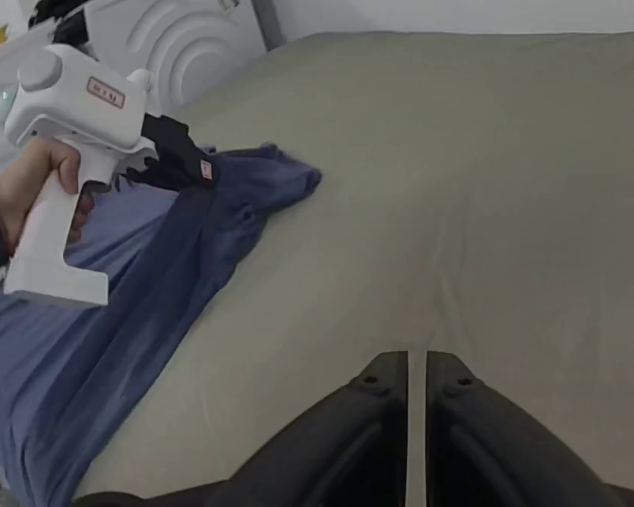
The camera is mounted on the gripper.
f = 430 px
Prompt: I need to know which is nearer the camera, the spot at x=248, y=451 or the spot at x=159, y=367.
Response: the spot at x=248, y=451

Prompt: How far is the spot at x=203, y=404 from where the picture was taken? Roughly is fine. Say it as you would aloud.
Response: thirty-four centimetres

Prompt: What's the camera depth reading for the spot at x=366, y=228? Roughly is fine. Say it as you would aloud.
Response: forty-three centimetres

Prompt: distance camera the spot at x=152, y=409
Roughly is fine. Say it as you would aloud.
Response: thirty-five centimetres

Prompt: Estimate the real-world distance between the spot at x=159, y=367 and the spot at x=135, y=135. Roughly is fine. Say it as you would aloud.
Response: twenty centimetres

Prompt: Let me know the depth of the spot at x=135, y=135. Roughly is fine. Say it as you would aloud.
Response: thirty-two centimetres

Prompt: From this vantage point, how far off is the spot at x=99, y=153? Roughly is fine. Say it as you would aloud.
Response: thirty-two centimetres

